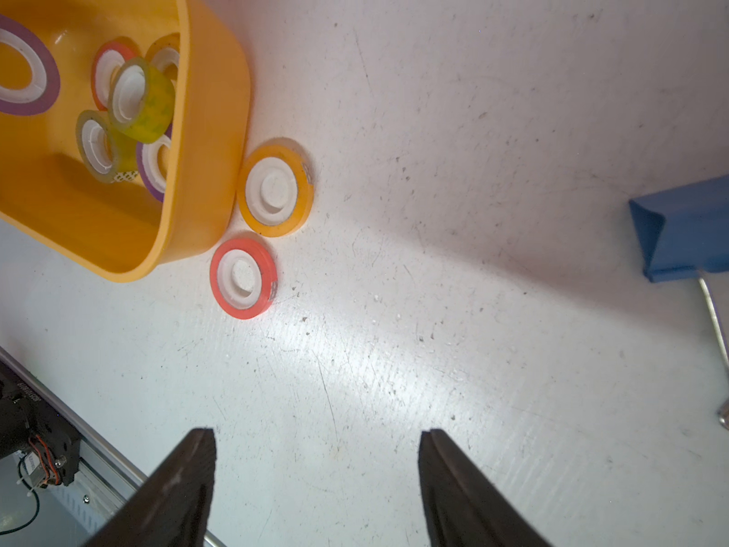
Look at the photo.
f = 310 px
The yellow roll seen at x=141, y=94 — left of the gripper or not? Write 1 for yes and 0 for no.
1

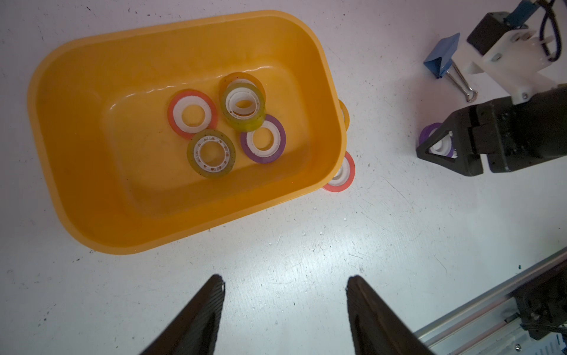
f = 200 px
The shallow yellow-orange plastic tray seen at x=133, y=200 — left of the gripper or not? Write 1 for yes and 0 for no.
1

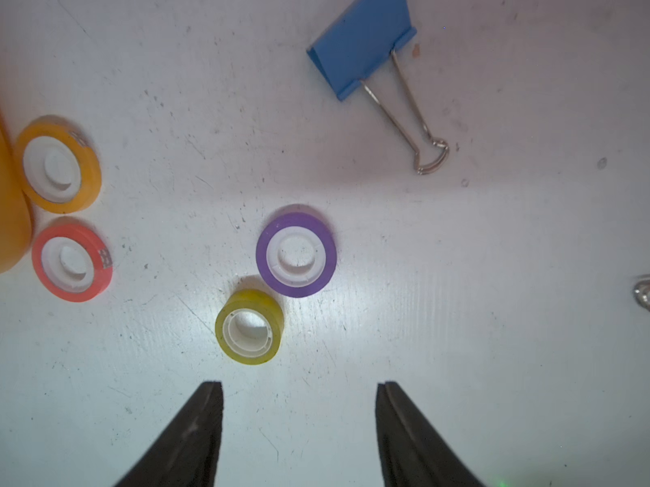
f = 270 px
The yellow tape roll seen at x=251, y=322 — left of the gripper or not? Write 1 for yes and 0 for no.
1

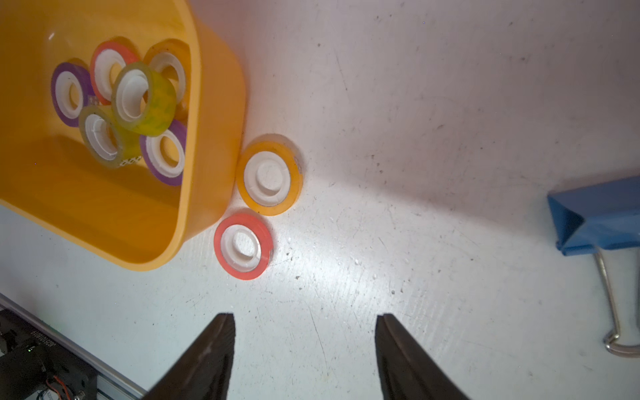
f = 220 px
The yellow tape roll seen at x=265, y=154 — left of the gripper or not? Write 1 for yes and 0 for no.
1

